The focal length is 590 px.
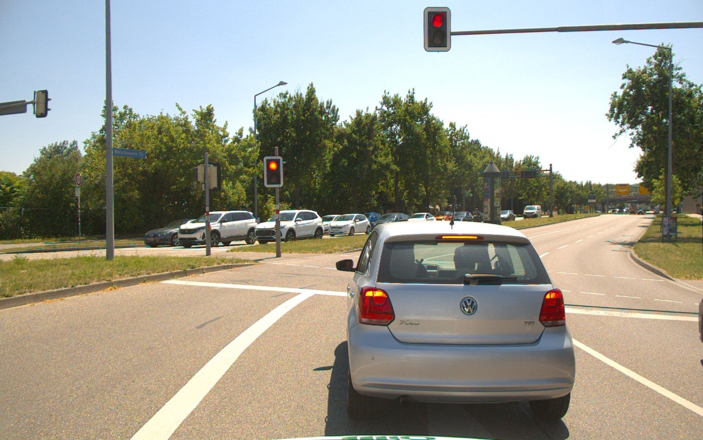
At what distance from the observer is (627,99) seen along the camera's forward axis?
114 ft

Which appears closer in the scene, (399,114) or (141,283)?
(141,283)

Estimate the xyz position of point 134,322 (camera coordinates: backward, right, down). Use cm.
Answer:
(-836, -315, 143)

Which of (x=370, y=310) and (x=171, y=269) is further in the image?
(x=171, y=269)

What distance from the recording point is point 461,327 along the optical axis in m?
3.98

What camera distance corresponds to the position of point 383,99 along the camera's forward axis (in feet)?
206

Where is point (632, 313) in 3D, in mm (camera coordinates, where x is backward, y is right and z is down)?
(-9631, 4488, 1503)

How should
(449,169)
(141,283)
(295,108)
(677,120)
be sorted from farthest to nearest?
1. (449,169)
2. (295,108)
3. (677,120)
4. (141,283)

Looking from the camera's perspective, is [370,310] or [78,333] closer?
[370,310]

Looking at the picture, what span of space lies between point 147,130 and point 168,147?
1.62m

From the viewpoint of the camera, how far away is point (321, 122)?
4494 centimetres

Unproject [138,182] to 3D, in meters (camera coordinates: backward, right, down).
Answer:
(-40.52, -14.99, -2.21)

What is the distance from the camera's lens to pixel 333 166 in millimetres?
54577

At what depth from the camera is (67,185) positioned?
3609 cm

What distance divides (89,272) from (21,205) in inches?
1034

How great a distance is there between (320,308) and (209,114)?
1153 inches

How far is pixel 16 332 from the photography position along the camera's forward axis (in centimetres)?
765

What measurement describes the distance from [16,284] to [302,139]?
34.7m

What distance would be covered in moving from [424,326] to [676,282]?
12.6 meters

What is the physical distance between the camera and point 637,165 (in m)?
60.7

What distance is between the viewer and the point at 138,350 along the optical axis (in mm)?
6636

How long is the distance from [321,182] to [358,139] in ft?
21.2

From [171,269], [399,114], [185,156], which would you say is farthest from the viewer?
[399,114]
